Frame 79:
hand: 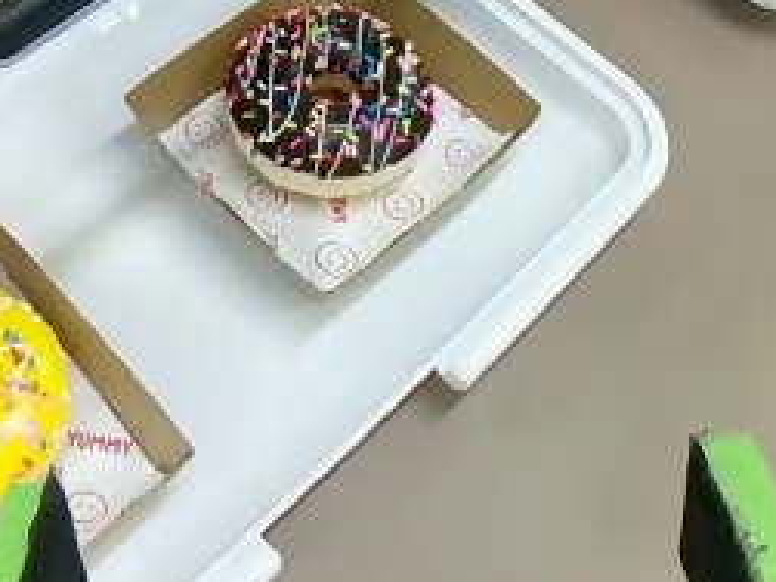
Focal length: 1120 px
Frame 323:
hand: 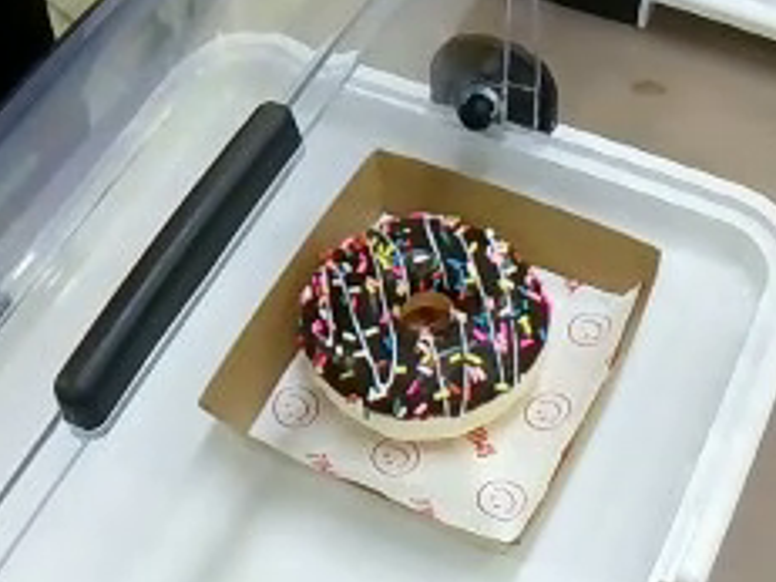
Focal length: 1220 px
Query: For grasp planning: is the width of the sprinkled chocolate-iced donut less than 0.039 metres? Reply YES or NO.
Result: NO
